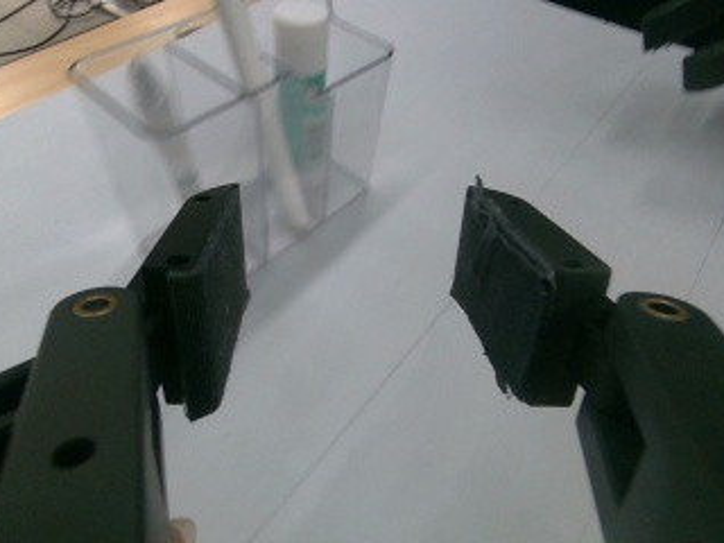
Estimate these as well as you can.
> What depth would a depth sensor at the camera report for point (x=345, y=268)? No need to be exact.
The depth is 26 centimeters.
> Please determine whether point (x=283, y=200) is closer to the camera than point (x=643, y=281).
yes
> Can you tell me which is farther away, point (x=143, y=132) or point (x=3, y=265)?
point (x=3, y=265)
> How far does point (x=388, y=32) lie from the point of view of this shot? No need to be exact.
Roughly 42 centimeters.
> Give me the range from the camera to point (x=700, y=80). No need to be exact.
Roughly 28 centimeters.
